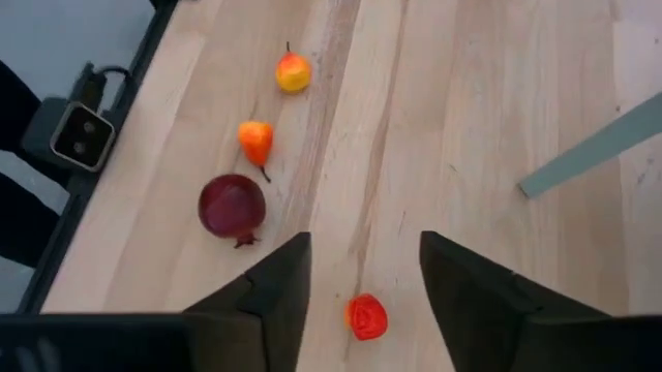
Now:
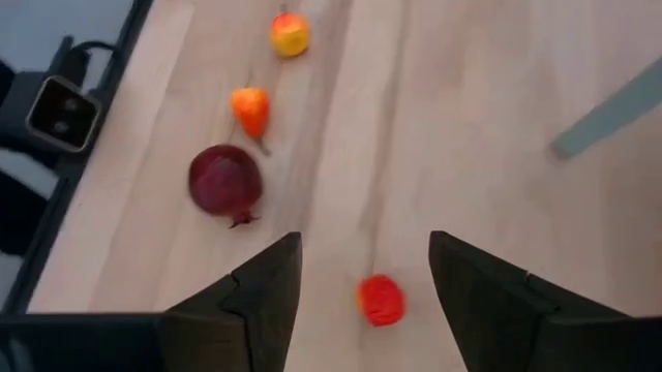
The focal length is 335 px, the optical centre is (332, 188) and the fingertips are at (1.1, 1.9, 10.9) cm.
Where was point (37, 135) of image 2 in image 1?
[59, 157]
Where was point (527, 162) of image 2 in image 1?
[496, 200]
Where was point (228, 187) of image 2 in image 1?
[235, 213]
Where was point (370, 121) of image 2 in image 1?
[362, 157]
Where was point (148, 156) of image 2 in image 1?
[157, 177]
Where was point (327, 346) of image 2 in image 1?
[317, 357]
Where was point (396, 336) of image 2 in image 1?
[379, 350]
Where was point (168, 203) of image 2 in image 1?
[175, 222]
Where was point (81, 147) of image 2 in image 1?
[94, 166]
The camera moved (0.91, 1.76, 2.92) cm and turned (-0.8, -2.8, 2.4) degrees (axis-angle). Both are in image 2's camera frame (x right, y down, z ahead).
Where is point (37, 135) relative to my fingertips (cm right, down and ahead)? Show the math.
Match in image 1: (59, 157)
Lens distortion: small
Corrected for the turn = (59, 157) rotated by (0.8, 2.8, -2.4) degrees = (84, 164)
Parallax in x = 84 - 37 = 47 px
Pixels from centre = 84 - 332 = -248 px
Depth = (focal length * move right - pixels from centre * move ahead) / parallax = (335 * 0.91 - (-248) * 2.92) / 47 = (304.85 - (-724.16)) / 47 = 1029.01 / 47 = 21.9 cm
Right of the camera ≈ -19.6 cm
Down from the camera ≈ -3.5 cm
Offset = (right, down, depth) - fingertips = (-19.6, -3.5, 21.9) - (1.1, 1.9, 10.9) = (-20.7, -5.4, 11.0) cm
Between the fingers? no
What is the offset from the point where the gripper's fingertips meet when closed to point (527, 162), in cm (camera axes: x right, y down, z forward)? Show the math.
Match in image 1: (496, 200)
Lens distortion: small
Corrected for the turn = (496, 200) rotated by (0.8, 2.8, -2.4) degrees = (517, 188)
Parallax in y = 188 - 162 = 26 px
Pixels from centre = 188 - 188 = 0 px
Depth = (focal length * move down - pixels from centre * move ahead) / parallax = (335 * 1.76 - 0 * 2.92) / 26 = (589.6 - 0) / 26 = 589.6 / 26 = 22.7 cm
Right of the camera = (x - centre x) * depth / focal length = (527 - 332) * 22.7 / 335 = 13.2 cm
Down from the camera = (y - centre y) * depth / focal length = (162 - 188) * 22.7 / 335 = -1.8 cm
Offset = (right, down, depth) - fingertips = (13.2, -1.8, 22.7) - (1.1, 1.9, 10.9) = (12.1, -3.7, 11.8) cm
Between the fingers? no
